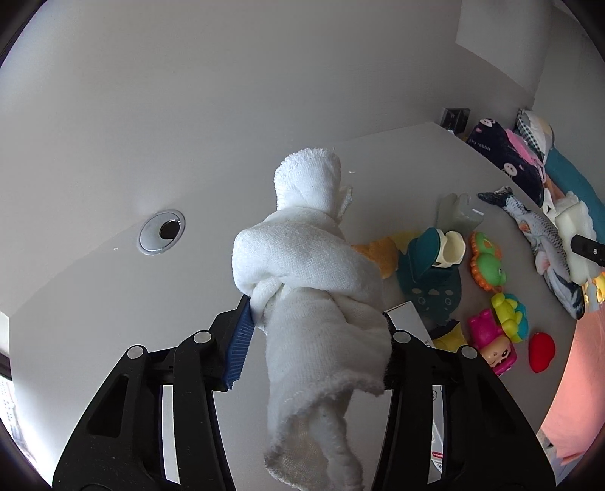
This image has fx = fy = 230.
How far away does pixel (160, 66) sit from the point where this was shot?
about 14.0 centimeters
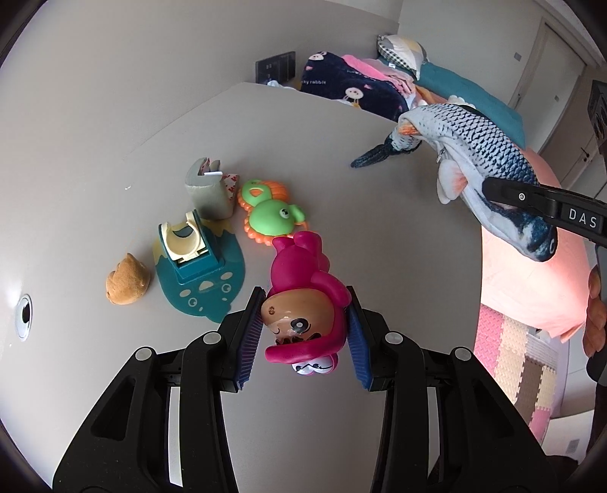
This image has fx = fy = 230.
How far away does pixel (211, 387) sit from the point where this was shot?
about 5.4 centimeters
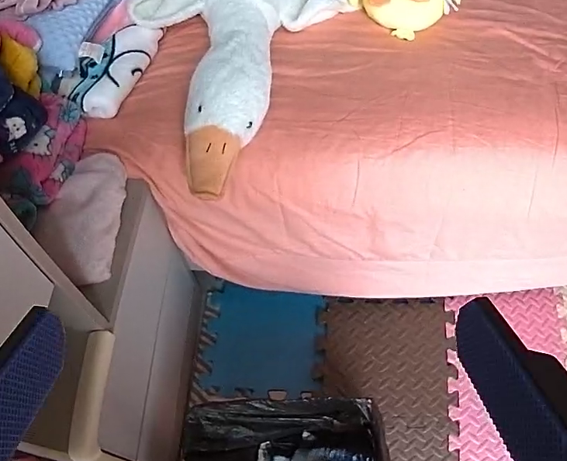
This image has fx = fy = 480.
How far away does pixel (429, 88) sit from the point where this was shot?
about 79.4 centimeters
